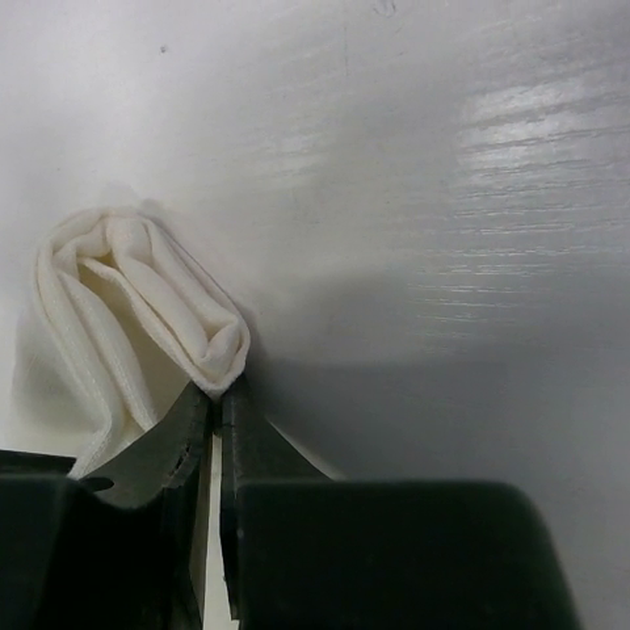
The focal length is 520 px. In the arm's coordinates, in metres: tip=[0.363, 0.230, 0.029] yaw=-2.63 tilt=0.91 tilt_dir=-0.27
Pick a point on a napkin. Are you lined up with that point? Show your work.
Napkin: pixel (131, 302)
Spot straight below the gripper: (228, 382)
Gap right in the picture ≈ -0.019 m
Gap up in the picture ≈ 0.024 m
Picture right, in the arm's axes = (cos(yaw), sin(yaw)) = (cos(-2.63), sin(-2.63)) = (-0.872, -0.490)
Picture up, in the arm's axes = (-sin(yaw), cos(yaw)) = (0.490, -0.872)
Move = gap right * picture right + gap up * picture up = -0.019 * (-0.872, -0.490) + 0.024 * (0.490, -0.872) = (0.028, -0.012) m
New position = tip + move = (0.363, 0.230) + (0.028, -0.012) = (0.391, 0.218) m
Length of the move = sqrt(0.028^2 + (-0.012)^2) = 0.030 m
Lined up (within 0.02 m)? 0.030 >= 0.02, so no
